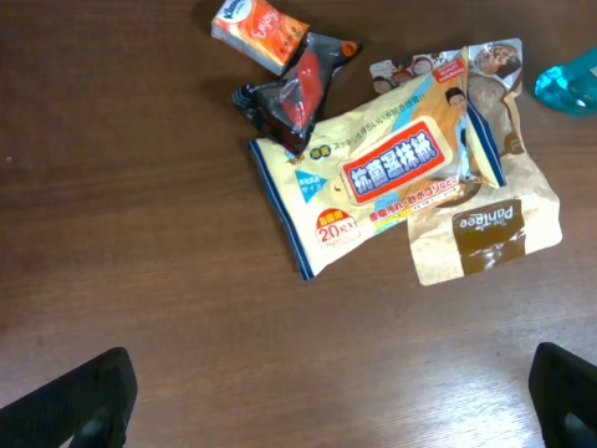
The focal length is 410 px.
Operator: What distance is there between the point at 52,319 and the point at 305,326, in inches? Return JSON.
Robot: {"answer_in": 8.4}
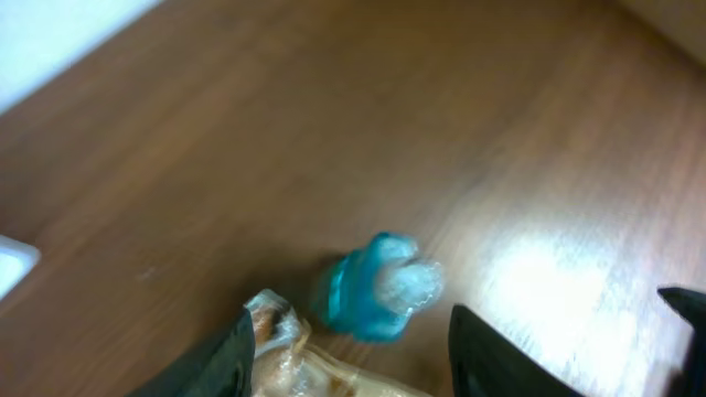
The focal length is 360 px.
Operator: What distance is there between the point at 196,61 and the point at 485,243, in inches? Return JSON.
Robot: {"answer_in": 15.1}
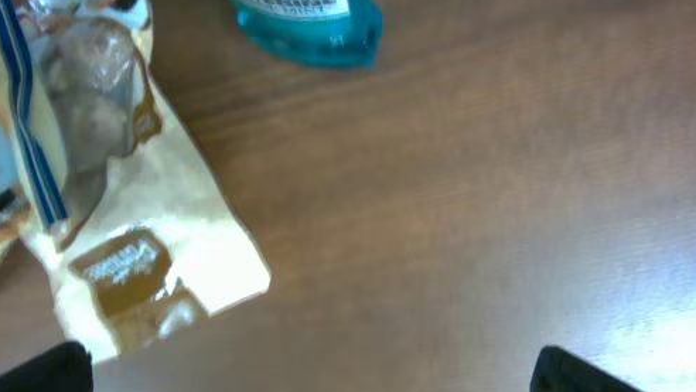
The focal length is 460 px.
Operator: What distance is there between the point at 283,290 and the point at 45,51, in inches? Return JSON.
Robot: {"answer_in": 7.9}
